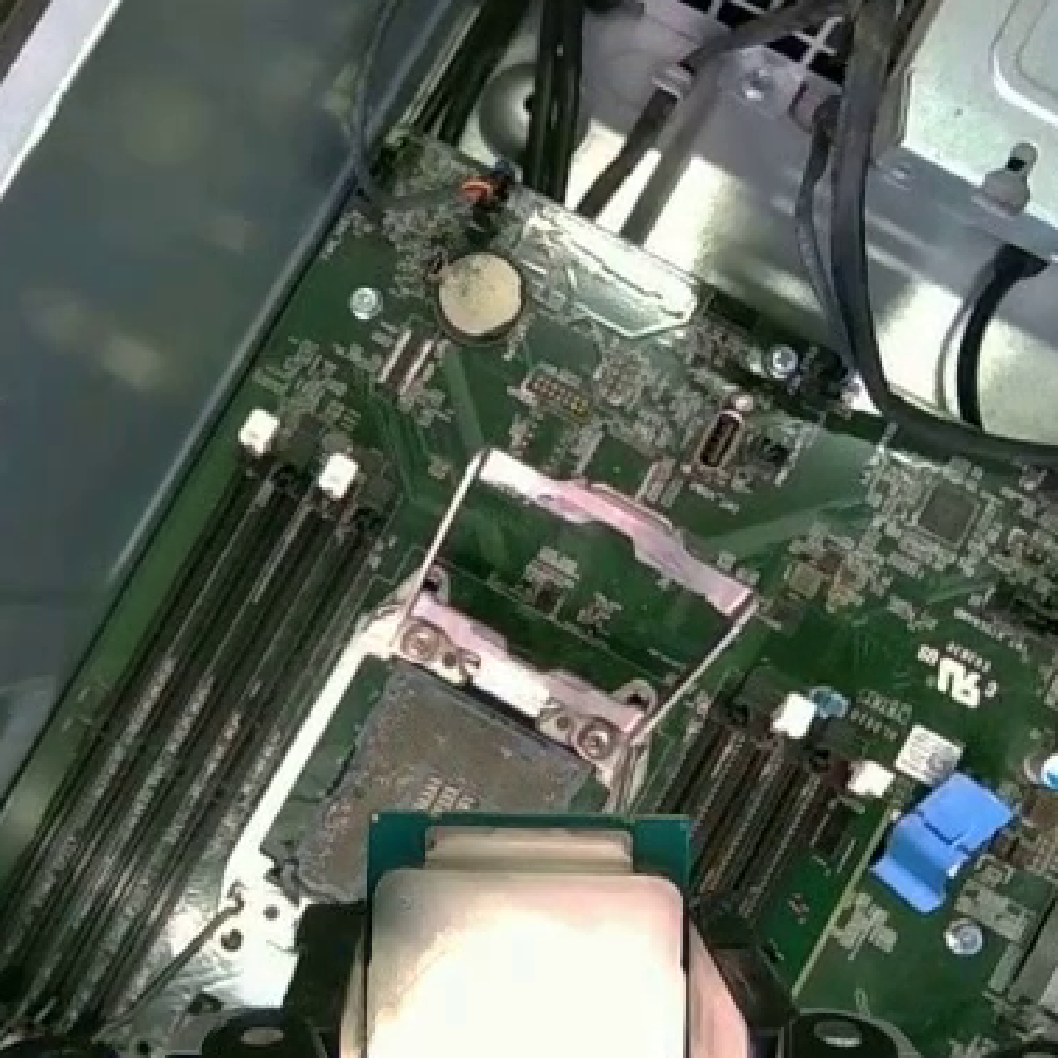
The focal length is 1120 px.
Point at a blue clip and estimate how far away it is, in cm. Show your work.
Position in the image: (955, 824)
Opposite edges: (897, 891), (981, 787)
Size in the image = sqrt((981 - 897)^2 + (891 - 787)^2) = 134 px
True size ≈ 3.1 cm
Depth = focal length * true size / size in the image = 1120 * 3.1 / 134 = 25.9 cm
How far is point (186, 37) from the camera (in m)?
0.143
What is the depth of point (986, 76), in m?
0.187
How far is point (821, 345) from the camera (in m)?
0.266
